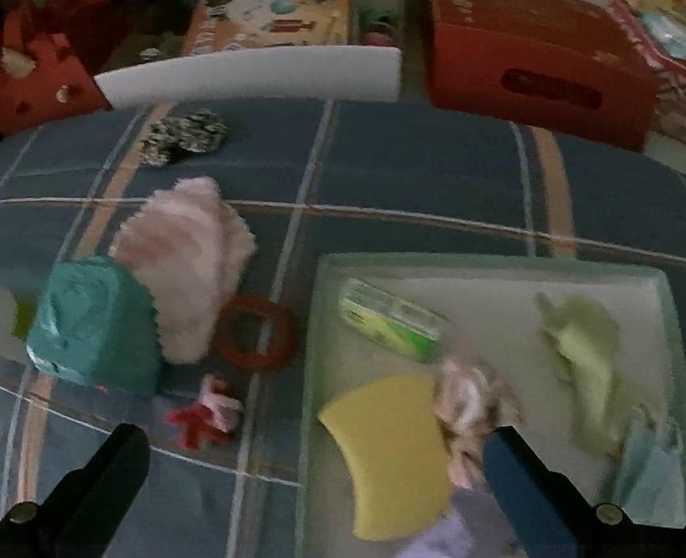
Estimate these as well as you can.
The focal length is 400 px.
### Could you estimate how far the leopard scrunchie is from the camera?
About 355 millimetres.

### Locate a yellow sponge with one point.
(394, 454)

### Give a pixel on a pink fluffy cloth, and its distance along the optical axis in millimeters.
(188, 268), 296 millimetres

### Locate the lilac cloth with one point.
(443, 549)

